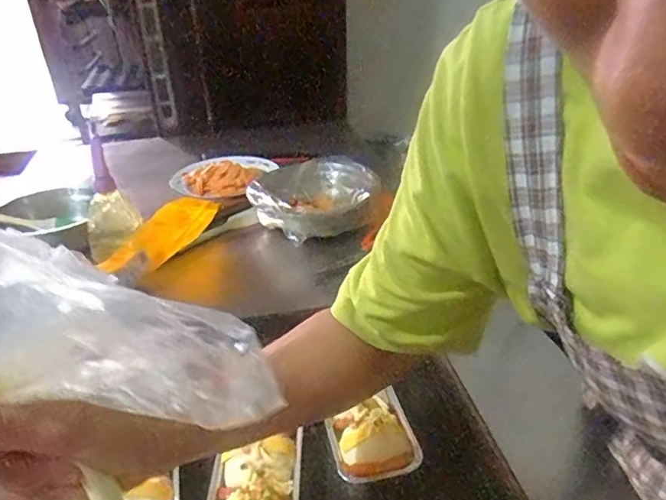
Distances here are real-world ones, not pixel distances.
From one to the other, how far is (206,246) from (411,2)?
2.620ft

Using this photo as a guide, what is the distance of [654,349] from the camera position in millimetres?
233

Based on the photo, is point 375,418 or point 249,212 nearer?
point 375,418

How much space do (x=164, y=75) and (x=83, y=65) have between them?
124.7cm

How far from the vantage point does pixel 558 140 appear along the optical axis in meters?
0.247

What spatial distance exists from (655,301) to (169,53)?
130.4cm

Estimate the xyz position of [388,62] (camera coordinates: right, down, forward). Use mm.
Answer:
(132, -445, 1250)

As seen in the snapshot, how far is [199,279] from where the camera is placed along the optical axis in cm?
80.5

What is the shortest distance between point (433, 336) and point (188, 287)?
1.663 feet

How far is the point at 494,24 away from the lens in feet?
0.851

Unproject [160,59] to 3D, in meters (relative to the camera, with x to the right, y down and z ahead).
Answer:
(-0.425, -0.471, 1.300)

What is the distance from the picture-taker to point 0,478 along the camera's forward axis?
0.234 metres

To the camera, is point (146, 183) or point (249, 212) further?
point (146, 183)

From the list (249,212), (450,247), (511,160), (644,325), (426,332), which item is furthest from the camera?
(249,212)

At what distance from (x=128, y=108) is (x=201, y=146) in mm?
1199

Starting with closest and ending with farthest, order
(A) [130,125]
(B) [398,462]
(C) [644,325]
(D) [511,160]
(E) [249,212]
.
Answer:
1. (C) [644,325]
2. (D) [511,160]
3. (B) [398,462]
4. (E) [249,212]
5. (A) [130,125]

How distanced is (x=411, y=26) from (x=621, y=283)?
1.161 m

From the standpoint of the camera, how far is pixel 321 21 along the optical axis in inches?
50.50

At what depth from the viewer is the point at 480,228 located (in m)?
0.301

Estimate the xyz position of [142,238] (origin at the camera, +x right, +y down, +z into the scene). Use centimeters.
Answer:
(-26.3, -1.6, 72.8)

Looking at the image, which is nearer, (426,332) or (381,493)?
(426,332)

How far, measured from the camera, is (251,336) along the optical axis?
0.625 ft

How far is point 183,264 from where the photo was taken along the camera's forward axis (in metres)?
0.805
